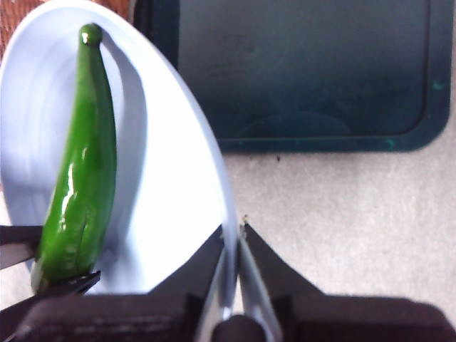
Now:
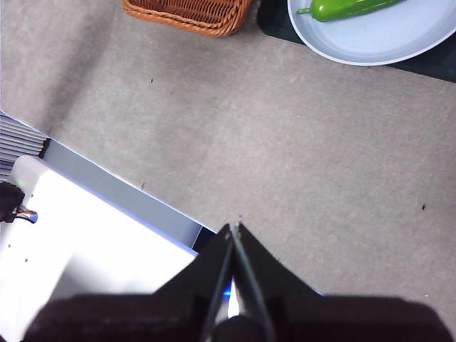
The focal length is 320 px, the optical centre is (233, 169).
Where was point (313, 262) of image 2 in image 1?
out of view
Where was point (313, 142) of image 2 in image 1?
hidden
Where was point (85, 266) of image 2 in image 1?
out of view
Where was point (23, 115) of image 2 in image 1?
out of view
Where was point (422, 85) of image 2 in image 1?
[360, 168]
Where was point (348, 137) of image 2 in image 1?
hidden
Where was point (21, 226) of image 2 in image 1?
out of view
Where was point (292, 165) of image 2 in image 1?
hidden
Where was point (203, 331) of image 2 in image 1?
on the gripper
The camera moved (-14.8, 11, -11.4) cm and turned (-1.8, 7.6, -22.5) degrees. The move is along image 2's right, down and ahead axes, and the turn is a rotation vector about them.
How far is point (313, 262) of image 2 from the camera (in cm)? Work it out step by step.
In image 1: out of view, so can't triangulate
Estimated depth ≈ 35.6 cm
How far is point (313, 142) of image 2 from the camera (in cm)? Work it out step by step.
In image 1: hidden, so can't triangulate
Estimated depth ≈ 37.7 cm
